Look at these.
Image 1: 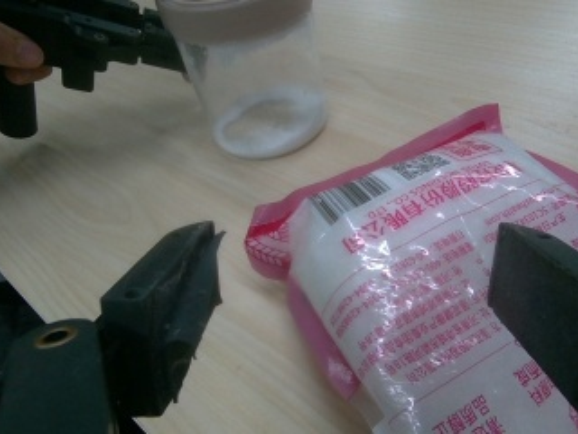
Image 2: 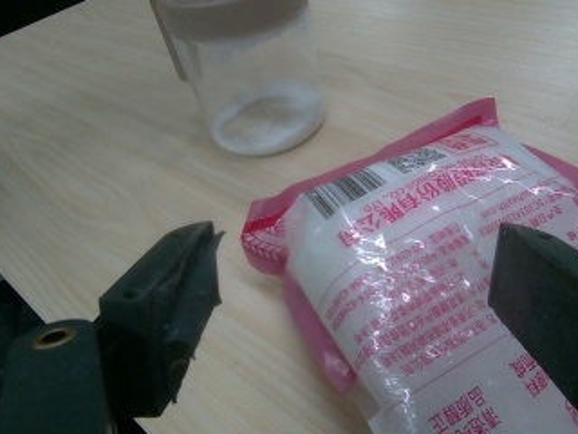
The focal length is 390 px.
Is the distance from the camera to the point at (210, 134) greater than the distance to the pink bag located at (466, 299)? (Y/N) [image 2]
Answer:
Y
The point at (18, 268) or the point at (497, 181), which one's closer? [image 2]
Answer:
The point at (497, 181) is in front.
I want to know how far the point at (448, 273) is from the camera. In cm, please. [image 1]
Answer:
I'd estimate 12.5 centimetres.
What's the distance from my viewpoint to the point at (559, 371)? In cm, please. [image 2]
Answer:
The point at (559, 371) sits about 6.9 centimetres away.
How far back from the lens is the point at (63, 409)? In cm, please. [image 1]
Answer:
Its depth is about 4.9 centimetres.
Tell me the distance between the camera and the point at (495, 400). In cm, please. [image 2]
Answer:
Its depth is about 10.5 centimetres.
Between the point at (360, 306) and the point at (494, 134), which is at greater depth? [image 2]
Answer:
Looks like the point at (494, 134).
